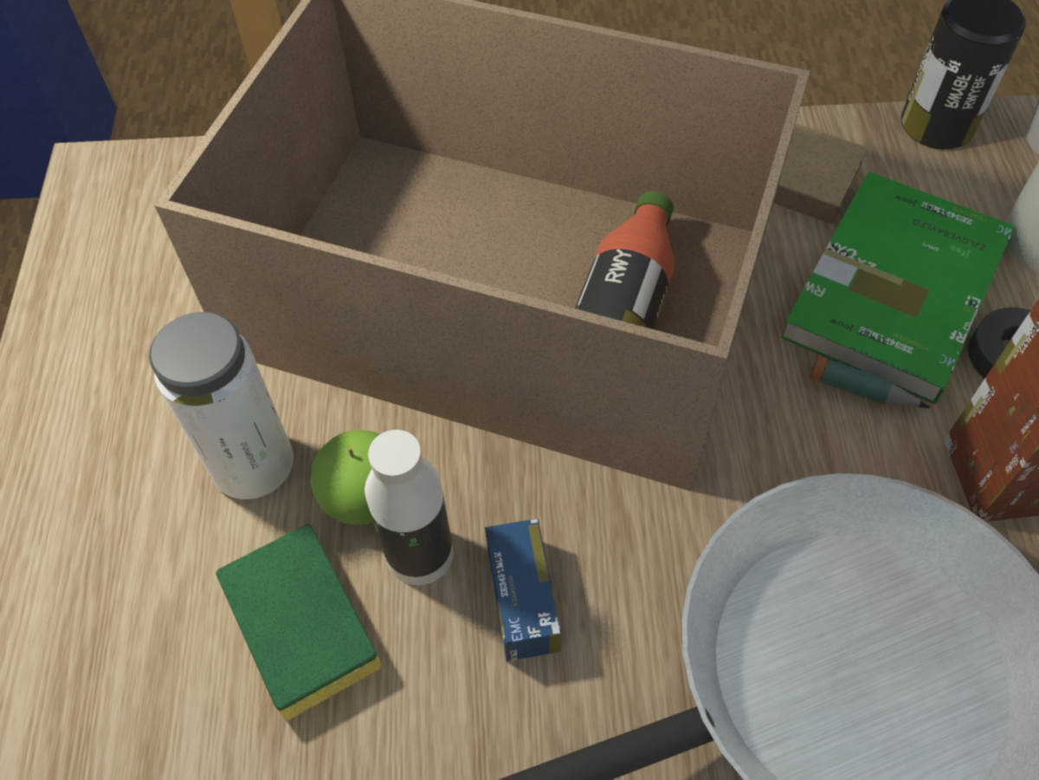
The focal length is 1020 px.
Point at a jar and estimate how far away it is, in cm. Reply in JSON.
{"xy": [222, 403], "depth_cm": 62.8}
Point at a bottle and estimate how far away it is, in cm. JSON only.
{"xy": [408, 509], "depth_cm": 60.8}
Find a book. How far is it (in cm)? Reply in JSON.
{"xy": [900, 285], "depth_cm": 80.3}
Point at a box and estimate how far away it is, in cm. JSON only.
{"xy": [818, 173], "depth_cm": 86.8}
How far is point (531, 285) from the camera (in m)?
0.834
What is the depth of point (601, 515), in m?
0.725
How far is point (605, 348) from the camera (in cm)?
62.4
